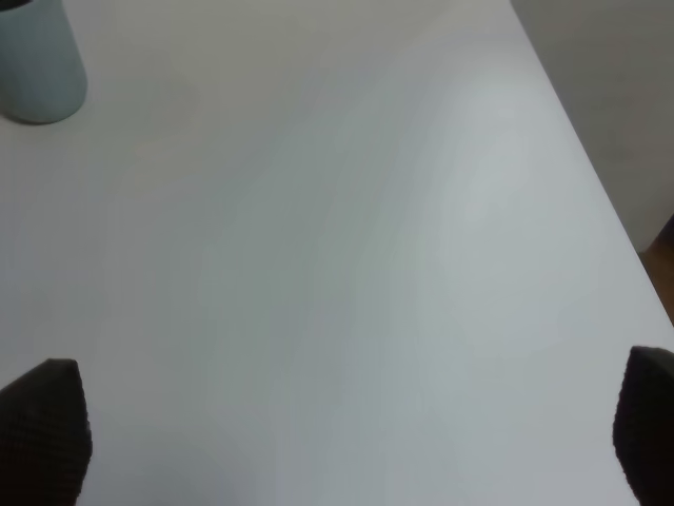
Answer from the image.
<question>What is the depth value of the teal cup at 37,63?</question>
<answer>393 mm</answer>
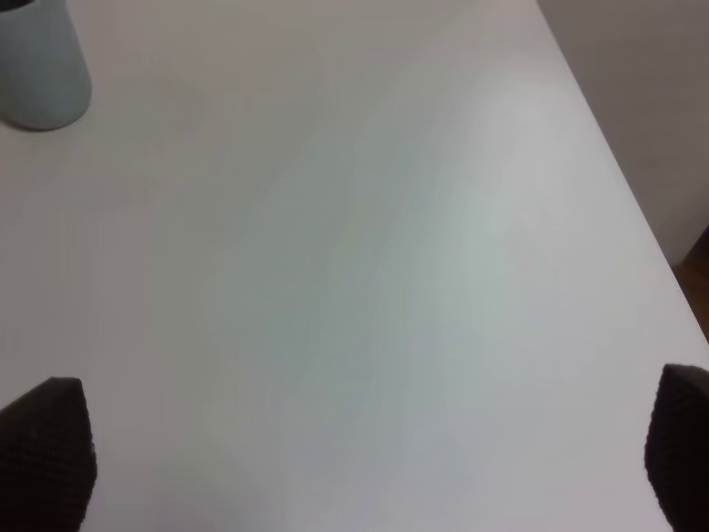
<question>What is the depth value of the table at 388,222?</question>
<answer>400 mm</answer>
